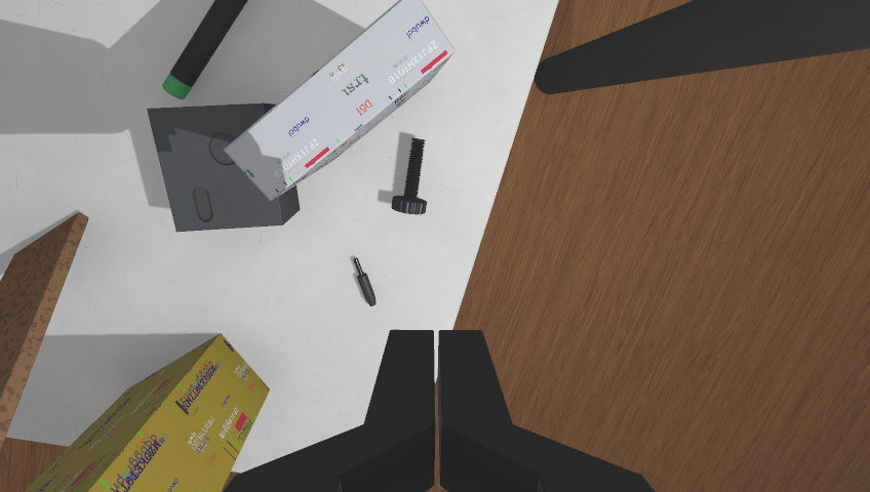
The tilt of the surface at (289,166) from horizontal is 0°.
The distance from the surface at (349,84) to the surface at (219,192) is 6 inches.
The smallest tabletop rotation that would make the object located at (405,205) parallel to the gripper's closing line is 82°.
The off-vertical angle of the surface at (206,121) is 90°.
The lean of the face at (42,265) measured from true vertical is 30°.
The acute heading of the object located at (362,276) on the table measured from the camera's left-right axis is 73°.
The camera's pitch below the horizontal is 72°.
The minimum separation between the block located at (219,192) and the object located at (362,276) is 2 inches.
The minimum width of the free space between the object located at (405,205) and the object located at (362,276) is 2 inches.
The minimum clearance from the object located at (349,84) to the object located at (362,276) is 3 inches.
